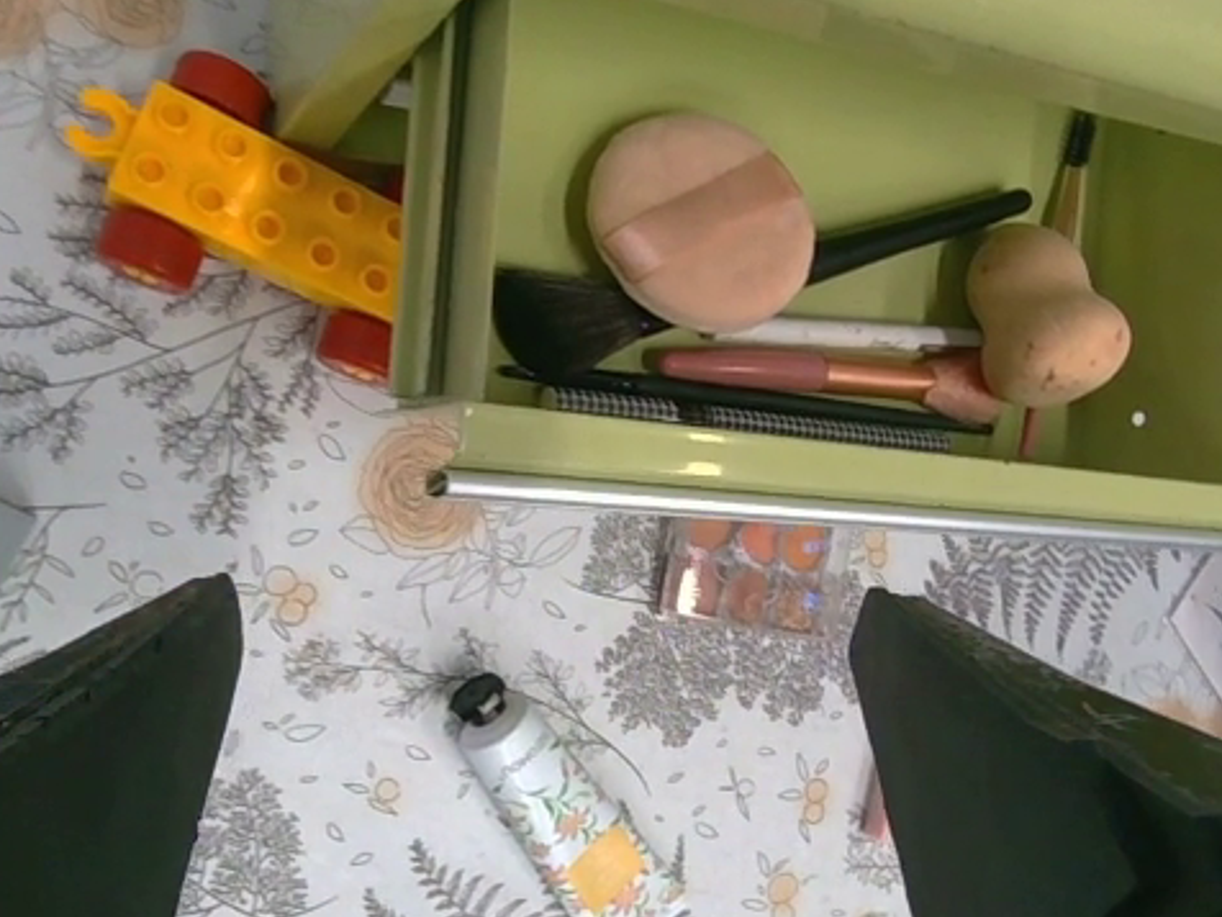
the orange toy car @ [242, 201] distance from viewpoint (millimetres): 290
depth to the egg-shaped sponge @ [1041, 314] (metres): 0.300
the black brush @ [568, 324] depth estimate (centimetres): 26.3
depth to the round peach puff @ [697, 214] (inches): 10.5
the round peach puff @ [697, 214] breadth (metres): 0.059
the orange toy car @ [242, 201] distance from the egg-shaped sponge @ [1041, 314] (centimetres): 21.7
